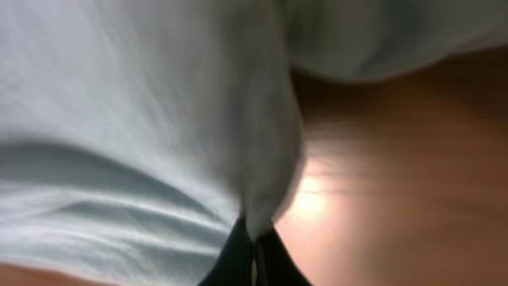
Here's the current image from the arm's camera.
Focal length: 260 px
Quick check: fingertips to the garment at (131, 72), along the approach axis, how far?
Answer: About 0.045 m, forward only.
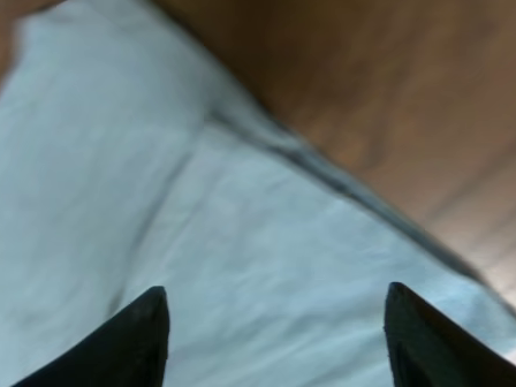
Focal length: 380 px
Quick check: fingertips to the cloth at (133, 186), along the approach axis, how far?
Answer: About 0.117 m, forward only.
